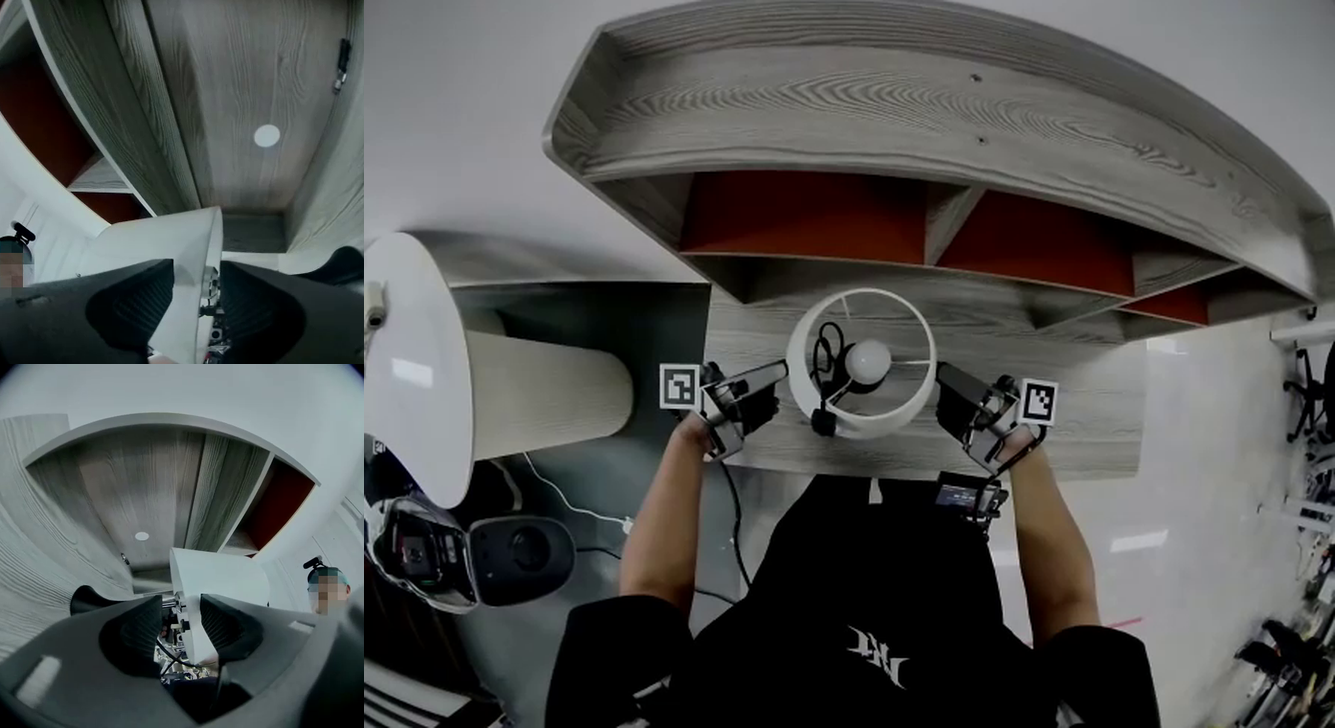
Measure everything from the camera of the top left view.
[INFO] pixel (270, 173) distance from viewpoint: 0.30 m.
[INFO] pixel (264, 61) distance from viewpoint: 0.15 m.
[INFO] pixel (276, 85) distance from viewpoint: 0.17 m.
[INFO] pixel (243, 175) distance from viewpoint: 0.33 m.
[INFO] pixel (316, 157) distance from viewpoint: 0.22 m.
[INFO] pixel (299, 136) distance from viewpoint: 0.21 m.
